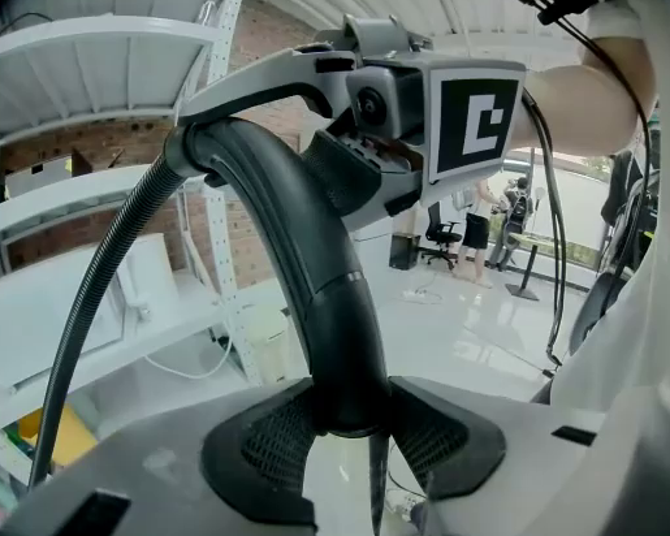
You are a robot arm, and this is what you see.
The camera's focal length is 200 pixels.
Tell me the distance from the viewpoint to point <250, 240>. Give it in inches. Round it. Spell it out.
Fifty inches.
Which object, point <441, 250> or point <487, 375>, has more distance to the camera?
Point <441, 250>.
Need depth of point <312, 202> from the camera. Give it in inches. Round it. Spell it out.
Four inches.
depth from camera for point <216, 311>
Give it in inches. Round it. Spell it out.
Twenty-two inches.
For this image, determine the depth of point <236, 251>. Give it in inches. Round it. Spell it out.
Forty-eight inches.
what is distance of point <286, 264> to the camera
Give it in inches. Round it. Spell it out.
Four inches.
